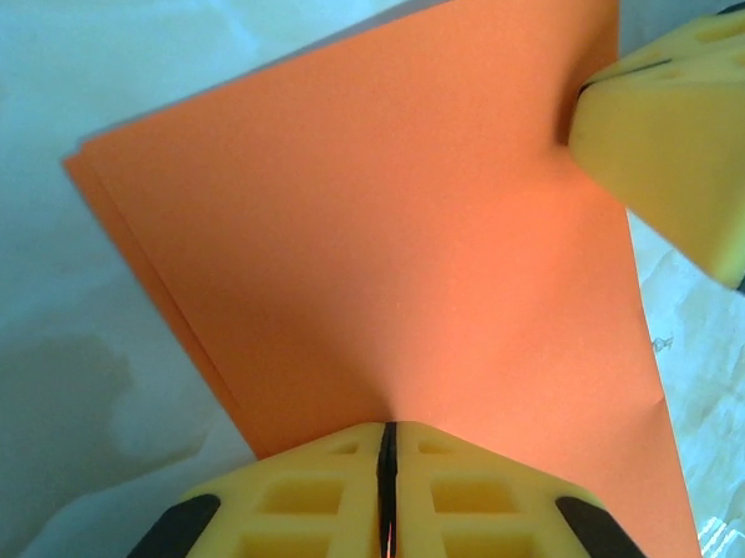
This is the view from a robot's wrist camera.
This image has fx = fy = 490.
1. Tell me the horizontal and vertical moves to align the end effector with the orange sheet located at <363, 228>. Give it in m. Leave out the unit. Count left and down as positive.
+0.00, -0.04
2. How far back from the lens is the orange sheet located at <363, 228>, in m? Leave out the unit.
0.08
